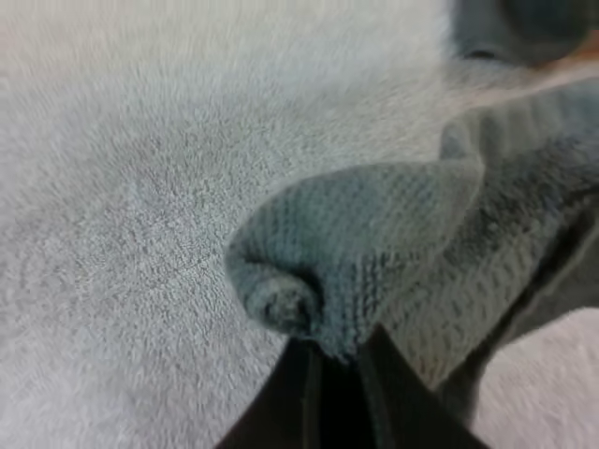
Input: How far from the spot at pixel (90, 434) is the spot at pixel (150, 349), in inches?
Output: 1.4
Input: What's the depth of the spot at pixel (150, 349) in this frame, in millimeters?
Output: 219
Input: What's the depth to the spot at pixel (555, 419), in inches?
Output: 10.3
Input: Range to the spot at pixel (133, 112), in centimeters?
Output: 22.9
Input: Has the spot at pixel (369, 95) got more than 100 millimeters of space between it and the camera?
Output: Yes.
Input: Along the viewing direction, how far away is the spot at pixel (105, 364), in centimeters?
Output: 21.5
